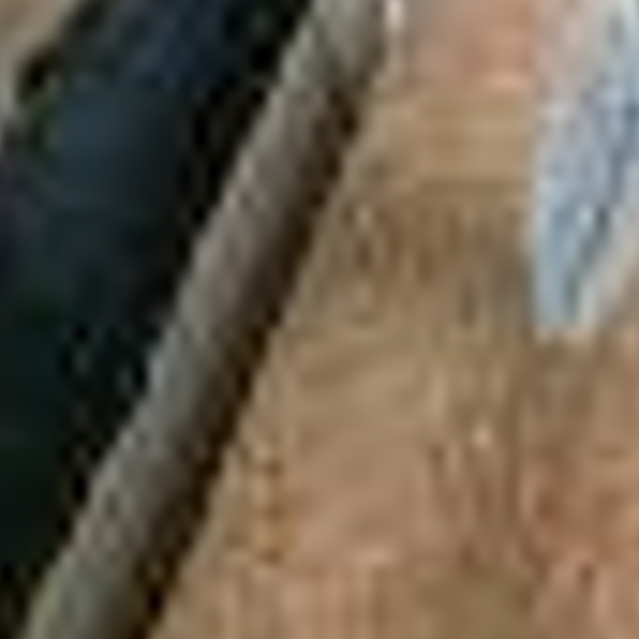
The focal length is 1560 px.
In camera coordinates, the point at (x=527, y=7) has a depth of 16.5 inches.
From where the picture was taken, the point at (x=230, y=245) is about 15.2 inches away.
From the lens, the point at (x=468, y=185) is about 15.2 inches away.
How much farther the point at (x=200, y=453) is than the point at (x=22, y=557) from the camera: 7.9 inches.
